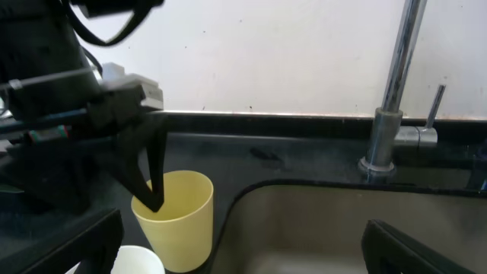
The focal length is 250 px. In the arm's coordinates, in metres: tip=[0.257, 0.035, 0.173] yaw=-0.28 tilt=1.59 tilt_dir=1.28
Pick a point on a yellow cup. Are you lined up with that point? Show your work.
Yellow cup: at (178, 227)
Where the gripper would land if lowered straight down: below the picture
Offset right in the picture ≈ -0.064 m
Offset up in the picture ≈ 0.086 m
Picture right, in the arm's axes = (cos(yaw), sin(yaw)) = (cos(-0.28), sin(-0.28)) = (0.961, -0.276)
Picture up, in the arm's axes = (-sin(yaw), cos(yaw)) = (0.276, 0.961)
Move = offset right × picture right + offset up × picture up = -0.064 × (0.961, -0.276) + 0.086 × (0.276, 0.961) = (-0.038, 0.100) m
Target = tip + move = (0.257, 0.035) + (-0.038, 0.100) = (0.219, 0.135) m
Length of the move = √((-0.038)² + 0.100²) = 0.107 m
Lined up (within 0.02 m)? 0.107 ≥ 0.02, so no
